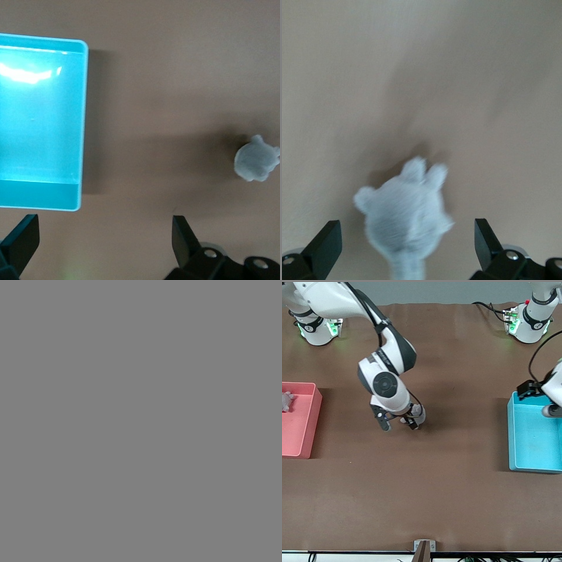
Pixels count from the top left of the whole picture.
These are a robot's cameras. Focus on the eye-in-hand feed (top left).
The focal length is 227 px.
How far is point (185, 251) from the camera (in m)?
0.117
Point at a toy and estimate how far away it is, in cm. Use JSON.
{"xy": [258, 159], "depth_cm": 49.1}
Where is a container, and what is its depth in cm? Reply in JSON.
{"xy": [31, 129], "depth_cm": 50.5}
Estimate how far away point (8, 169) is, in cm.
52.9
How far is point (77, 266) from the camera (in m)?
0.617
